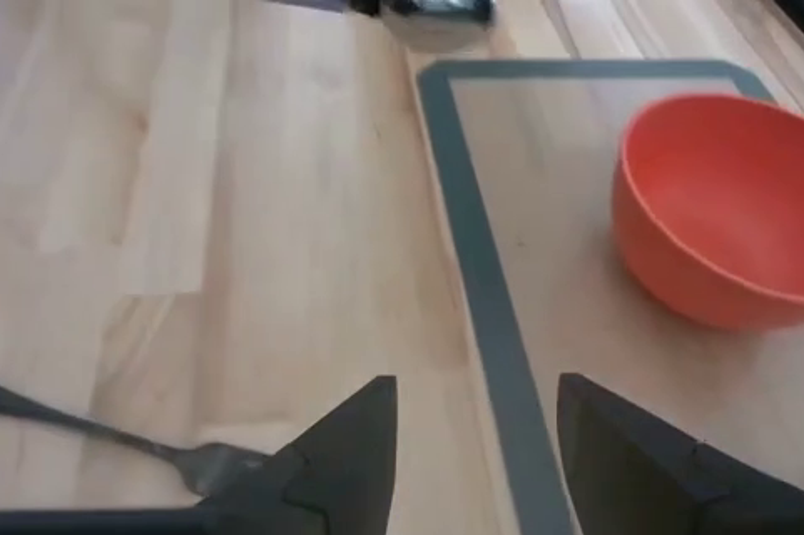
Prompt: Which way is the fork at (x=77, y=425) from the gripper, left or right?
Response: left

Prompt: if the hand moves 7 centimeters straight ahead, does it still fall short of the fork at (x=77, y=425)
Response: yep

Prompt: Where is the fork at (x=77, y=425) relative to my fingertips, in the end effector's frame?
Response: 17.5 centimeters to the left, 8.4 centimeters down, 11.8 centimeters forward

